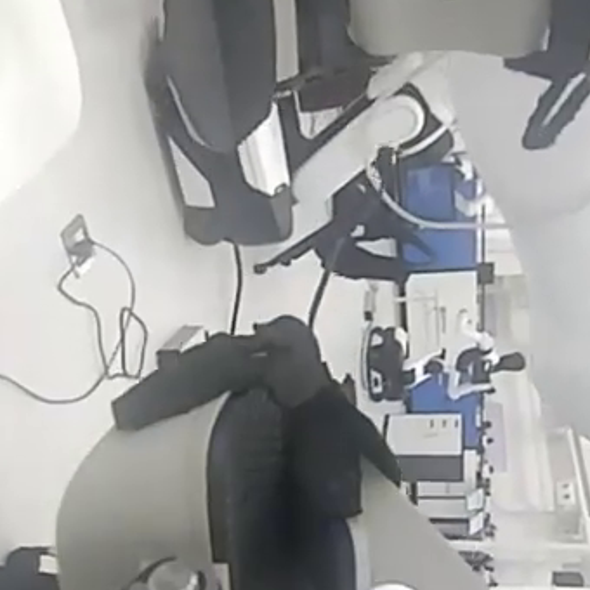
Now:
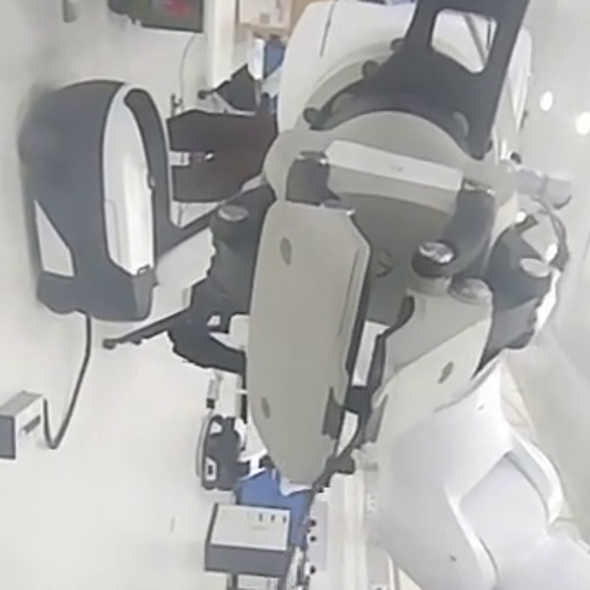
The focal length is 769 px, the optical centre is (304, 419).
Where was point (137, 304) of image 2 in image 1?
[280, 224]
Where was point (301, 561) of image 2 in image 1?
[478, 463]
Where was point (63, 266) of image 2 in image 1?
[203, 197]
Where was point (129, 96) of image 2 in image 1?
hidden
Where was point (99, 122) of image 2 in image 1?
hidden
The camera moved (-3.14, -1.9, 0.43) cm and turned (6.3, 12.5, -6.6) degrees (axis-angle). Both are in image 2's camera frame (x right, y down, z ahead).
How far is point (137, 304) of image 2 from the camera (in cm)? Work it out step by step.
In image 1: (280, 224)
Lens distortion: small
With the camera's turn undone = (280, 224) rotated by (-6.3, -12.5, 6.6) degrees = (129, 297)
Parallax in x = 129 - 137 = -8 px, too small to triangulate
Estimated depth ~ 245.4 cm
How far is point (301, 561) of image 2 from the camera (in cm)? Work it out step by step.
In image 1: (478, 463)
Lens distortion: small
With the camera's turn undone = (478, 463) rotated by (-6.3, -12.5, 6.6) degrees = (298, 557)
Parallax in y = 557 - 561 = -4 px, too small to triangulate
Estimated depth ~ 577.0 cm
